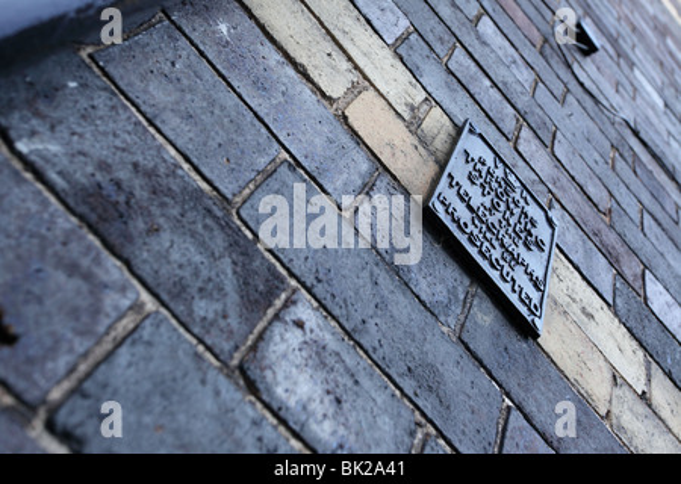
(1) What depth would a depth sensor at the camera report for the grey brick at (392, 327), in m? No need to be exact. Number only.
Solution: 0.36
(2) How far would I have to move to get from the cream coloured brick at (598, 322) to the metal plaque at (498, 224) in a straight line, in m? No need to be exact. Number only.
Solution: 0.14
